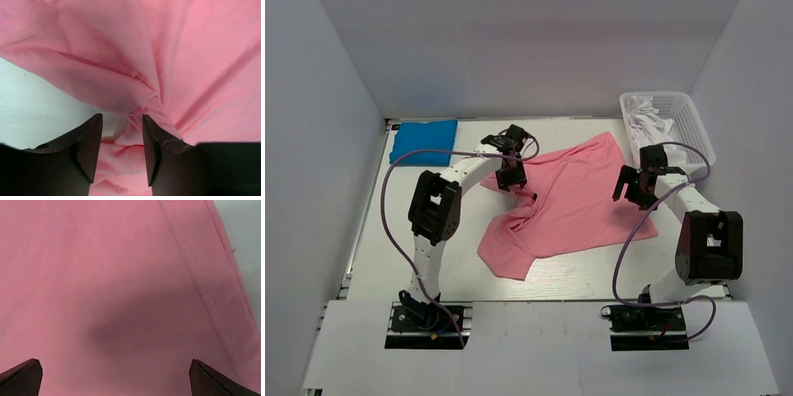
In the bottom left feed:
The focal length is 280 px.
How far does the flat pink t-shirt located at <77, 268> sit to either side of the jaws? Left 0.026 m.
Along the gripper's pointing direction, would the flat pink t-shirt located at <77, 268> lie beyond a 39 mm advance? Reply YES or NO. YES.
